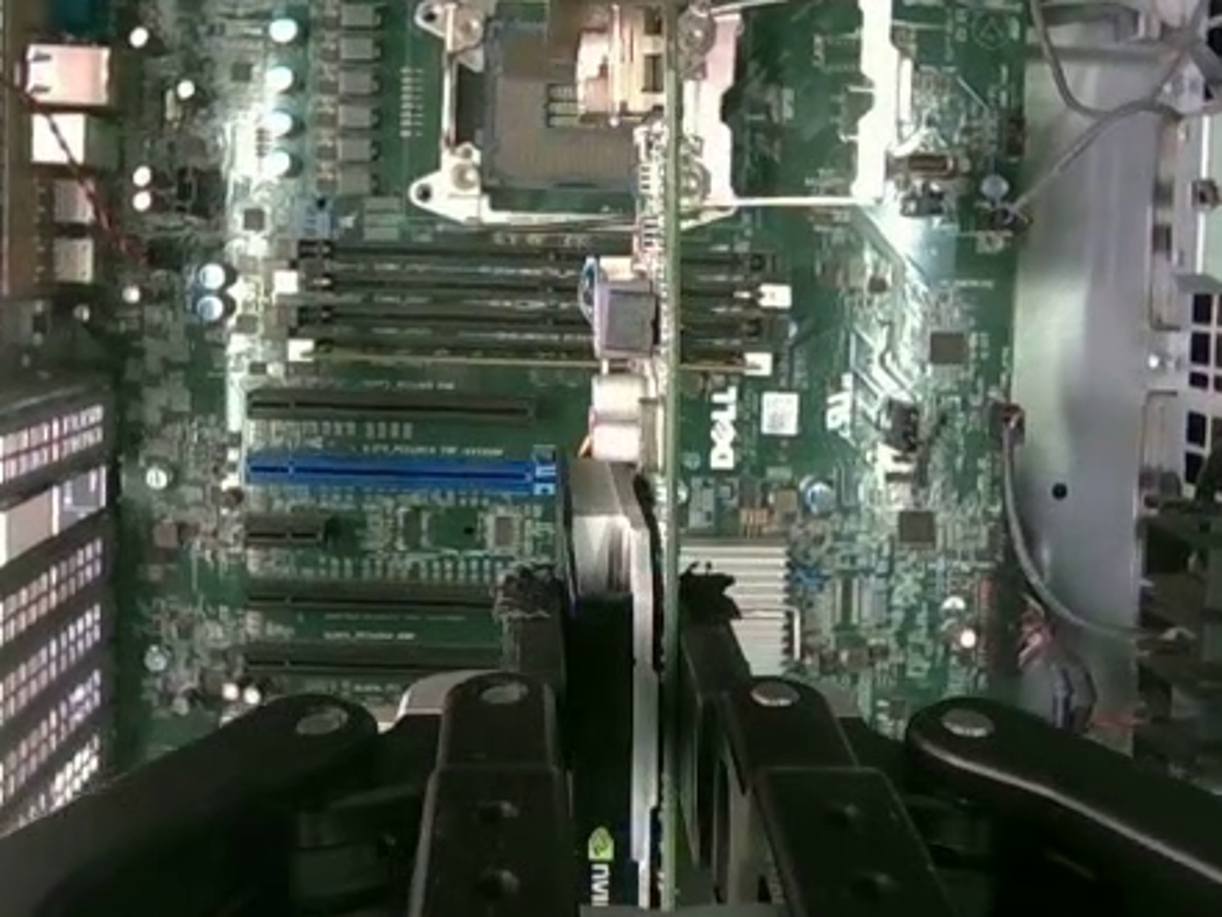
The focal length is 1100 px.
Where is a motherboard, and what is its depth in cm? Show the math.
Location: (384, 212)
Edges: (115, 284), (1009, 284)
Size in pixels = 1009 - 115 = 894 px
True size: about 28.3 cm
Distance = focal length * true size / size in pixels = 1100 * 28.3 / 894 = 34.8 cm
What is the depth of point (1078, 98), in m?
0.359
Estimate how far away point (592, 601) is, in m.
0.139
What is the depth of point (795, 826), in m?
0.084
